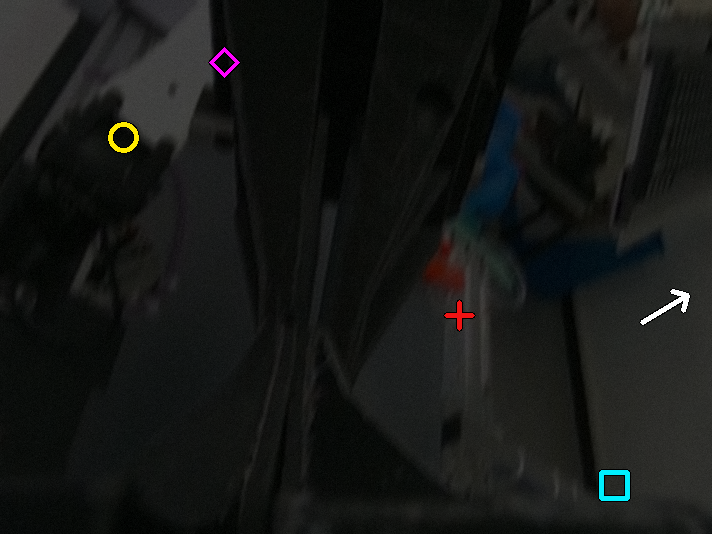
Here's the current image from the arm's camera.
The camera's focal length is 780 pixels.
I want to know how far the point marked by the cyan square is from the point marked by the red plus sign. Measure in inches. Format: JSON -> {"answer_in": 67.2}
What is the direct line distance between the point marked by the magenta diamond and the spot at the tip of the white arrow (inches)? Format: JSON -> {"answer_in": 102.8}
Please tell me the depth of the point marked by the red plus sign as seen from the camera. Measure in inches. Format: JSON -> {"answer_in": 37.6}
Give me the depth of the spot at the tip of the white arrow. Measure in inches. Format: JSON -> {"answer_in": 100.1}
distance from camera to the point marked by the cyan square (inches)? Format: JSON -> {"answer_in": 94.8}
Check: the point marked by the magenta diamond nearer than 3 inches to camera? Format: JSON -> {"answer": false}
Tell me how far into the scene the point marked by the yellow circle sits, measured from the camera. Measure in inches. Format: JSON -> {"answer_in": 20.0}
